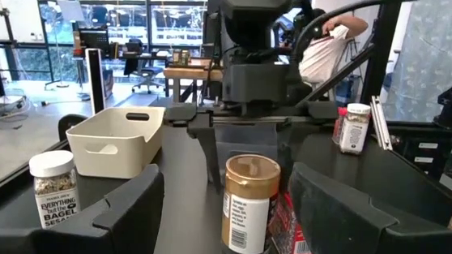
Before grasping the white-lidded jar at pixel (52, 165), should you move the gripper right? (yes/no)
no

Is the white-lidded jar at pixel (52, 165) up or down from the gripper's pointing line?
down

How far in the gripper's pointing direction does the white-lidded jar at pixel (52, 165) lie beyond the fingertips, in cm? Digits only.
19.7

